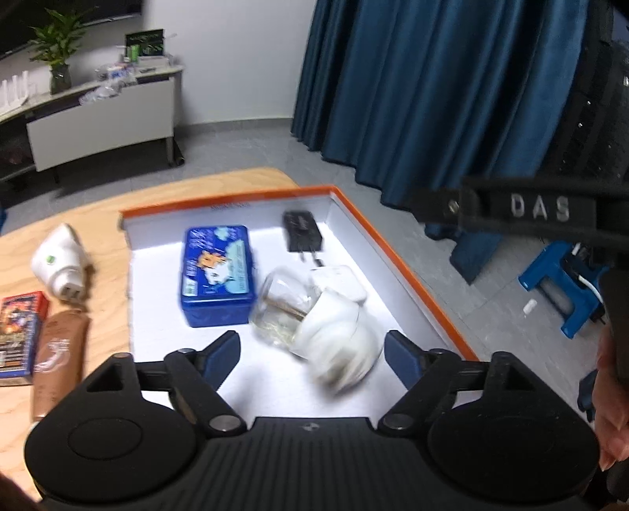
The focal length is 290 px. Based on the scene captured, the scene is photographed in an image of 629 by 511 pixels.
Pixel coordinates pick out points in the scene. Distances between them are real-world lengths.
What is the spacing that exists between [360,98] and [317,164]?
0.397m

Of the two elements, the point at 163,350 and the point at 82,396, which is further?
the point at 163,350

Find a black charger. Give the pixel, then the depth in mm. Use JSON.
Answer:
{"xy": [303, 231], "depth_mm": 280}

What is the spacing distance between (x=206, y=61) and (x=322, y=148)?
0.811 meters

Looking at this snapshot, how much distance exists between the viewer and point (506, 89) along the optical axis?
0.651m

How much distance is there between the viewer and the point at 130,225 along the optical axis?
0.754ft

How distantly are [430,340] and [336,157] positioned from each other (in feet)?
4.446

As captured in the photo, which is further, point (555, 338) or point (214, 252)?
point (555, 338)

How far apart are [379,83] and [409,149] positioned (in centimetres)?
34.3

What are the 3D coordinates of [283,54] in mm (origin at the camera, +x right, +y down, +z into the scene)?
(-170, -1222, 1342)

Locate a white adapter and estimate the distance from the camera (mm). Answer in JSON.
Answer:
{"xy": [341, 281], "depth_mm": 227}

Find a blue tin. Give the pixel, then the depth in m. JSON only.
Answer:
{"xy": [215, 273], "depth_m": 0.200}

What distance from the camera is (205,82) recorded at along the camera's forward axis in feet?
4.197

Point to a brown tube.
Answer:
(57, 358)

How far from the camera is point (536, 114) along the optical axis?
556mm

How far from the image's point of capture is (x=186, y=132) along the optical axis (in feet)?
4.733

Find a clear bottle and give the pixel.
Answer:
(282, 306)

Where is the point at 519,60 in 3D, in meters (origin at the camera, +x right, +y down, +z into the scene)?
(0.632, -0.636, 0.553)

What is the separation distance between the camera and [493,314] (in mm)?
875

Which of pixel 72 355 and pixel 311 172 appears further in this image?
pixel 311 172

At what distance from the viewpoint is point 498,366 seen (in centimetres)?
7.6

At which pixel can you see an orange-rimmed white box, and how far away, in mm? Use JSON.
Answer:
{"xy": [397, 260], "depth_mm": 237}

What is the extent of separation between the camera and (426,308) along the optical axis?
21.3 cm
